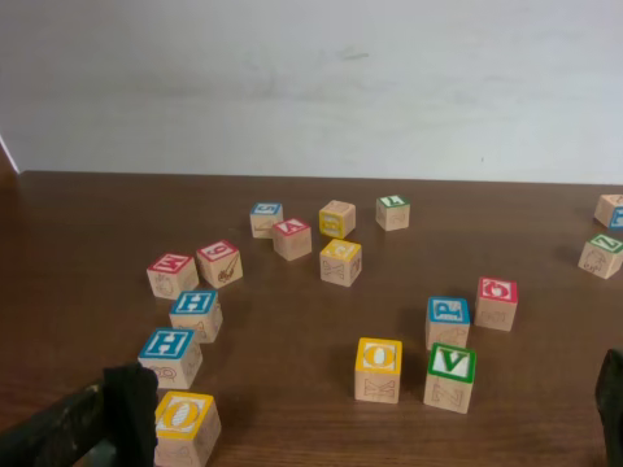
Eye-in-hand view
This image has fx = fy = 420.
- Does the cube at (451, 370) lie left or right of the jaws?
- Confirmed: right.
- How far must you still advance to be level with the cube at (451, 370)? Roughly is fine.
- The cube at (451, 370): 14 cm.
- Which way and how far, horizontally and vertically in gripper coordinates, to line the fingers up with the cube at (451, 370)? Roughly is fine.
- It's 6 cm right and 13 cm down in the gripper's frame.
